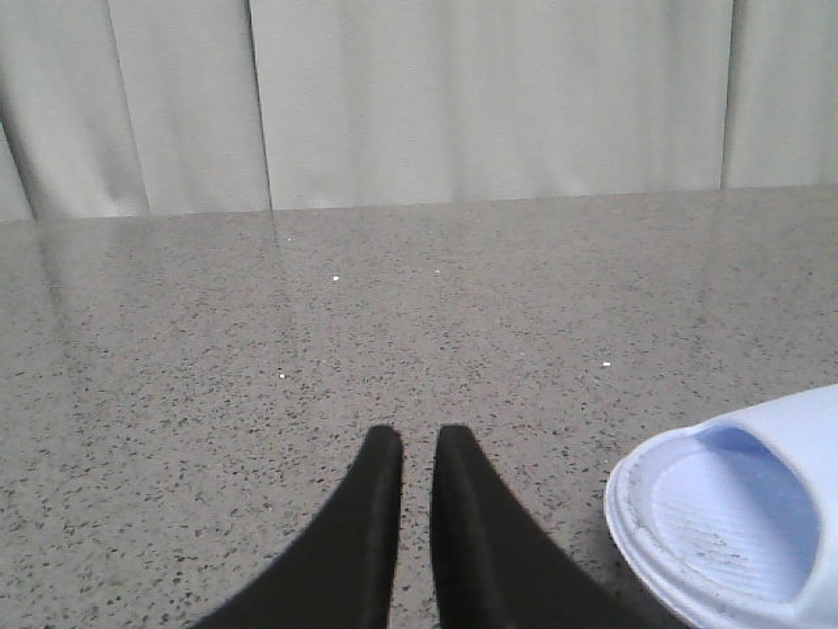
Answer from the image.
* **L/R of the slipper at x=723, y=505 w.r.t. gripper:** right
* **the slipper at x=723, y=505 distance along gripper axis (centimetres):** 6.9
